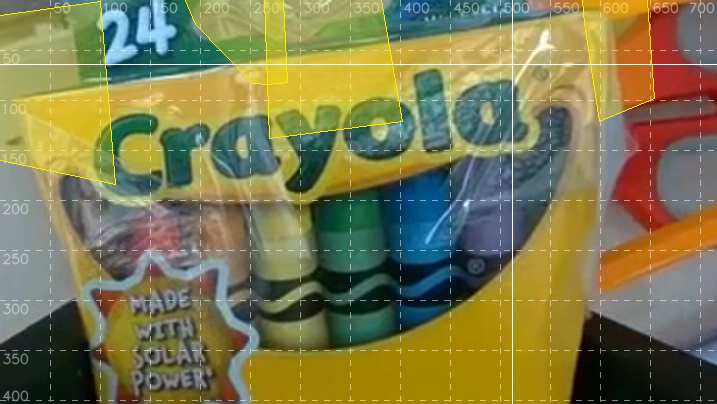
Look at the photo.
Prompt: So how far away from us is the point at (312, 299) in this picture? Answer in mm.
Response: About 78 mm from the camera.

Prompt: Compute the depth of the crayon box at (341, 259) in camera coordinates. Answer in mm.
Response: I'd say 77 mm.

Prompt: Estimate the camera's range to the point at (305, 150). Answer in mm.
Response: Somewhere near 76 mm.

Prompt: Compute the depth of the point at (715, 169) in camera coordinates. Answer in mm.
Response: That's 178 mm.

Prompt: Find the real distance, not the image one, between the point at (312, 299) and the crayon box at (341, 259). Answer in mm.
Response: Looks like 6 mm.

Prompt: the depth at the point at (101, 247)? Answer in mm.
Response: Its depth is about 77 mm.

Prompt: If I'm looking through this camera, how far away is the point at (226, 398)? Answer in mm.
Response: Roughly 78 mm.

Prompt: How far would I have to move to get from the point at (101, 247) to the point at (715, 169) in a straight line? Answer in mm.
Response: Looks like 153 mm.

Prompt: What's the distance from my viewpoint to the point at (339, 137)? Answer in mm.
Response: Roughly 76 mm.

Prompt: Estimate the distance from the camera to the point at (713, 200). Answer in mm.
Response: Maybe 178 mm.

